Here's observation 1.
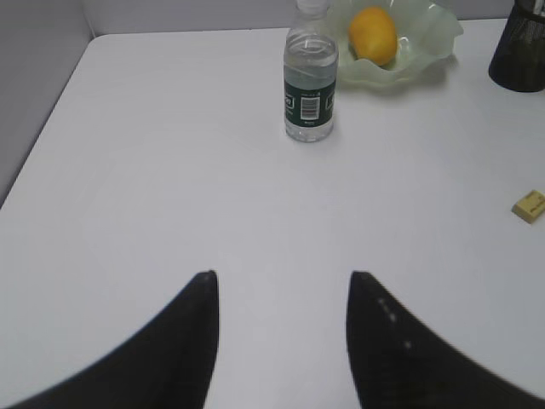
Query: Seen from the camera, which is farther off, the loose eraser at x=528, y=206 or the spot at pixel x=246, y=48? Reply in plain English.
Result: Of the loose eraser at x=528, y=206 and the spot at pixel x=246, y=48, the more distant from the viewpoint is the spot at pixel x=246, y=48.
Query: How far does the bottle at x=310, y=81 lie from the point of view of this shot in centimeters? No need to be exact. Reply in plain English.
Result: The depth of the bottle at x=310, y=81 is 44 cm.
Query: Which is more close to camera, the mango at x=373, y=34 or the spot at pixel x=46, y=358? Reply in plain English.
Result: Out of the mango at x=373, y=34 and the spot at pixel x=46, y=358, closest to the camera is the spot at pixel x=46, y=358.
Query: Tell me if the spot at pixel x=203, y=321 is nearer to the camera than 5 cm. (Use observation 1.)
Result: no
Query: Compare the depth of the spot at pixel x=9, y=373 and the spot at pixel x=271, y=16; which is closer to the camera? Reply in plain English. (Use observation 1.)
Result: Of the spot at pixel x=9, y=373 and the spot at pixel x=271, y=16, the camera is closer to the spot at pixel x=9, y=373.
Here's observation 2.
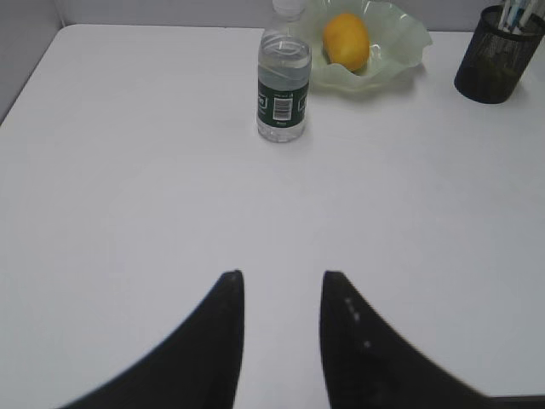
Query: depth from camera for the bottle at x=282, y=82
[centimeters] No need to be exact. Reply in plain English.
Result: From the viewpoint of this photo, the bottle at x=282, y=82 is 45 cm away.
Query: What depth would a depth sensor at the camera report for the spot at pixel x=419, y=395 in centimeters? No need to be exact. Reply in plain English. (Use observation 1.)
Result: From the lens, the spot at pixel x=419, y=395 is about 7 cm away.
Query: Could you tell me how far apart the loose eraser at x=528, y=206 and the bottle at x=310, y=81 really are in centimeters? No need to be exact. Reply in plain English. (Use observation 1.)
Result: The 3D distance between the loose eraser at x=528, y=206 and the bottle at x=310, y=81 comes to 25 cm.
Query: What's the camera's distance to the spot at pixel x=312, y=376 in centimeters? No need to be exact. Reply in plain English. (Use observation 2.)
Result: The spot at pixel x=312, y=376 sits 33 cm from the camera.
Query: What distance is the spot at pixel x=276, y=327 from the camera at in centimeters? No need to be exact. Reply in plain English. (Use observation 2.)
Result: The distance between the camera and the spot at pixel x=276, y=327 comes out to 35 cm.
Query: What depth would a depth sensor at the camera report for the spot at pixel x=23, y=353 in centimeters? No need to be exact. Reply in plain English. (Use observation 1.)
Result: The camera sees the spot at pixel x=23, y=353 at a depth of 35 cm.
